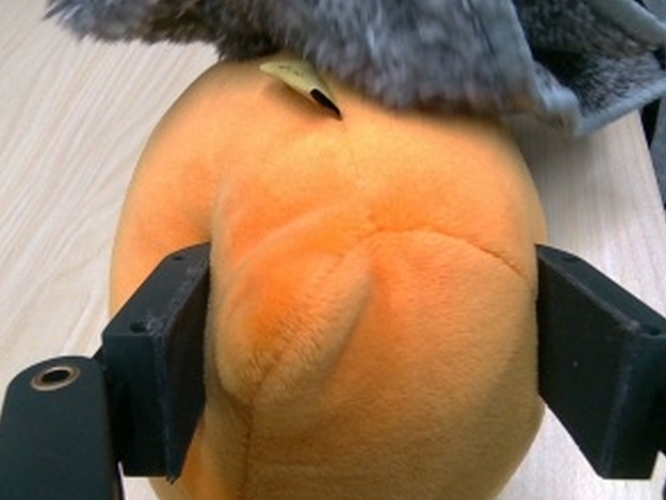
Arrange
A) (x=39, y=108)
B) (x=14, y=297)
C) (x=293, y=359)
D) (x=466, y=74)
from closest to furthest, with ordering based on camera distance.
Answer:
(x=293, y=359), (x=466, y=74), (x=14, y=297), (x=39, y=108)

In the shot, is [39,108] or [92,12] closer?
[92,12]

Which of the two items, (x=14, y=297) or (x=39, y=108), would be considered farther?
(x=39, y=108)

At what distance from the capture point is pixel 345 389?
0.227 ft

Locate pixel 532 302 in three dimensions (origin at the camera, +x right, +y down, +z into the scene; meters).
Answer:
(0.034, 0.009, 0.085)

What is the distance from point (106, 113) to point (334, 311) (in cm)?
28.1

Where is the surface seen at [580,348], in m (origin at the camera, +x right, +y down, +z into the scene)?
(0.038, 0.015, 0.076)

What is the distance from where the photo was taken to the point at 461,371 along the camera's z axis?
7.4 centimetres

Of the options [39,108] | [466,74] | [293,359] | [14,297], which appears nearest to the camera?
[293,359]

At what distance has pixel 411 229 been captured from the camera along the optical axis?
7.4 cm

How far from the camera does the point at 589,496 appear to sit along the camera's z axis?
136mm

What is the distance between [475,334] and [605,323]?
1.8 cm

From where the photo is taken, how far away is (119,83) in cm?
31.1

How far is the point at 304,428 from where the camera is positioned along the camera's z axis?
0.229 ft

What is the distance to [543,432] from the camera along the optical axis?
147 mm

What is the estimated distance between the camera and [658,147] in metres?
1.00

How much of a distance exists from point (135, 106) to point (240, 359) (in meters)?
0.27

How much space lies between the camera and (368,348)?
0.07m

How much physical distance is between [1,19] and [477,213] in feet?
1.62

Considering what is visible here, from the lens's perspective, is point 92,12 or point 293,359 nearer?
point 293,359

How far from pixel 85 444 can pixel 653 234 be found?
0.19 meters

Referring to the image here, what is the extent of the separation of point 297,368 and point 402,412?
1.7 centimetres

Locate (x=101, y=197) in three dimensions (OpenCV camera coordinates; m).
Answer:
(-0.118, -0.027, 0.248)
